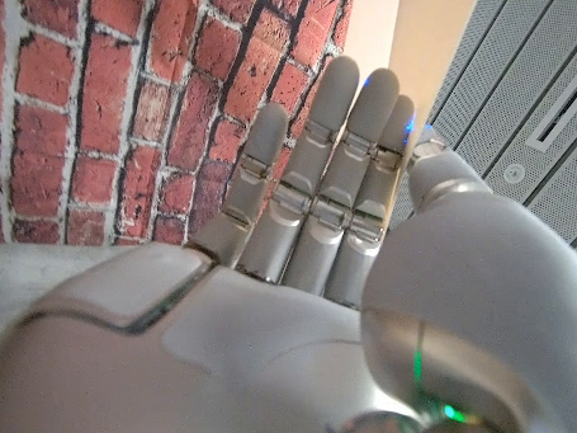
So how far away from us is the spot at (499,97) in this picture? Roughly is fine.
About 1.12m
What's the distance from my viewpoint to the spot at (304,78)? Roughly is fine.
About 0.54m
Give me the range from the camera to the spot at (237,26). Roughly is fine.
About 0.48m
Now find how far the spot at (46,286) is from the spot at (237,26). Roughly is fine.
About 0.57m
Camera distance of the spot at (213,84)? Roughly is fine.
About 0.54m
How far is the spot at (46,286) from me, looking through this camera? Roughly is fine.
About 0.60m
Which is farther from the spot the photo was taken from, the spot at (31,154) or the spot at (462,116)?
The spot at (462,116)
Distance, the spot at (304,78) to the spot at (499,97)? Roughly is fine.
About 1.06m
